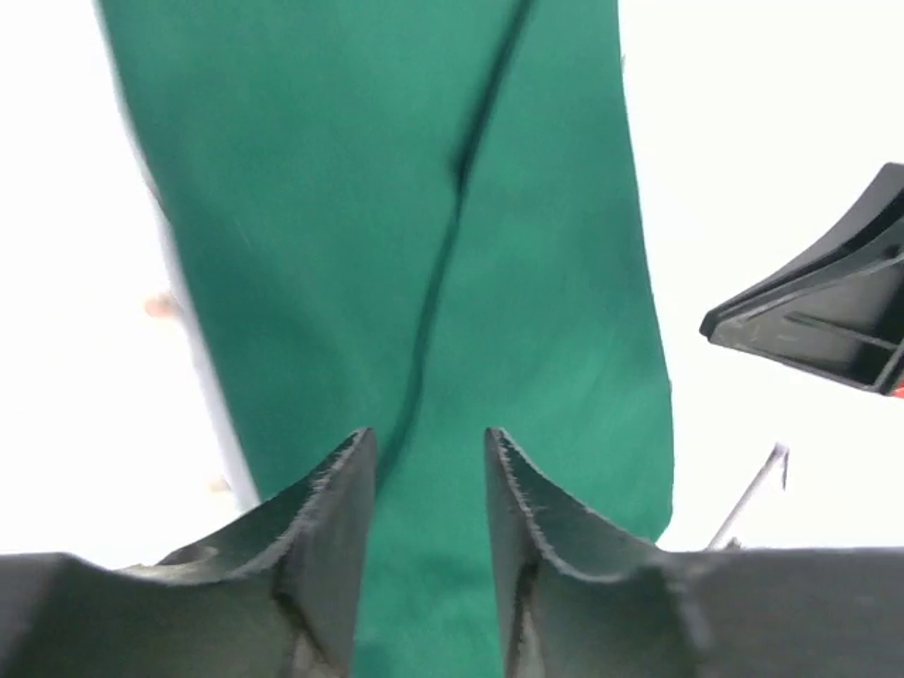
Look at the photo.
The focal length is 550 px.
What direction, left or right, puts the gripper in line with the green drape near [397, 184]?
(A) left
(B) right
A
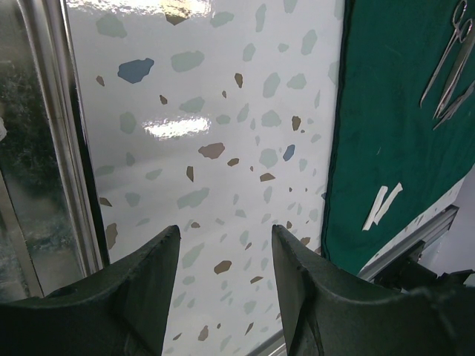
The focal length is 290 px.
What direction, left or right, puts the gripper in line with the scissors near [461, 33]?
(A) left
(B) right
B
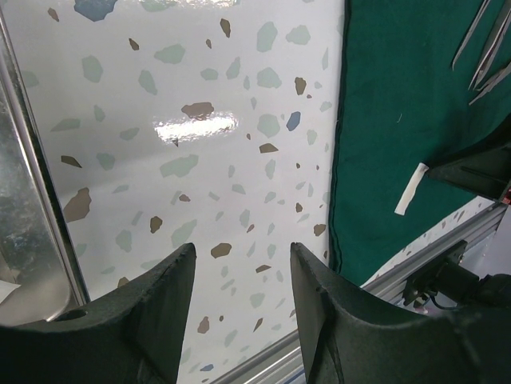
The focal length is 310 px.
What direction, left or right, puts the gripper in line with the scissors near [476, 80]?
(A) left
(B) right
B
